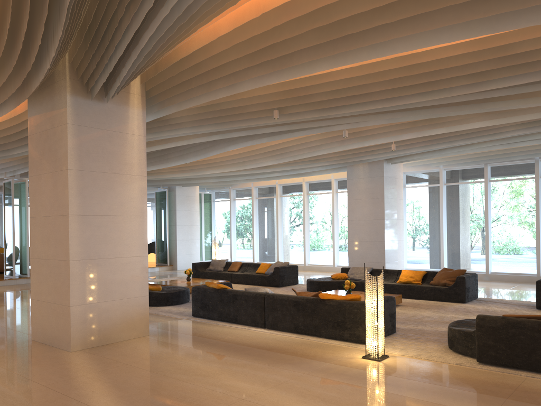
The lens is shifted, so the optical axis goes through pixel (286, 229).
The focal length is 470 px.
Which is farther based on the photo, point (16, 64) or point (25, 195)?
point (25, 195)

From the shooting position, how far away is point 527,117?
8.30 metres

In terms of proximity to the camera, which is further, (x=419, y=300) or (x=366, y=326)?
(x=419, y=300)

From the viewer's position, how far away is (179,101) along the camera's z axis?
709 centimetres

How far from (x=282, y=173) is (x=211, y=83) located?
965 centimetres

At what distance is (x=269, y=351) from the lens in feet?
20.6

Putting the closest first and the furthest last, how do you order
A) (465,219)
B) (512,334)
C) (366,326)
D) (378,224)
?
(512,334) < (366,326) < (378,224) < (465,219)

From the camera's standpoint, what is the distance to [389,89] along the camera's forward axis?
7.04m

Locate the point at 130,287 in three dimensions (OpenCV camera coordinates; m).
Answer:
(-2.38, 0.88, 7.12)

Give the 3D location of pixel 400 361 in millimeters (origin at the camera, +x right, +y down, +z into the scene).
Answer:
(1386, 1602, 5722)

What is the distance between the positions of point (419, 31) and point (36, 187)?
5.76 m

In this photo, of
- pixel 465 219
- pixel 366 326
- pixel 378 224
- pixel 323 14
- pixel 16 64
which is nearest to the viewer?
pixel 323 14

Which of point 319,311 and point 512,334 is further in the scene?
point 319,311

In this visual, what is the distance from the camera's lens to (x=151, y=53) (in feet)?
17.9

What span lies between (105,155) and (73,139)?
50 cm

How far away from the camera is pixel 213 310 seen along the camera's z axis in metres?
8.40

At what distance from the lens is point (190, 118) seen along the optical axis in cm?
867

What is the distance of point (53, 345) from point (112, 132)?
319cm

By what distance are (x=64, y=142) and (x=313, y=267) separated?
1271cm

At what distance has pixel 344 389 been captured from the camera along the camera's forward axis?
4741mm

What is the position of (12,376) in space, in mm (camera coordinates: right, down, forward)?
(-3133, 1673, 5351)

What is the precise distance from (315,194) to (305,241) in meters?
1.89

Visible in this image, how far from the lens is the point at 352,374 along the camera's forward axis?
5.23 metres
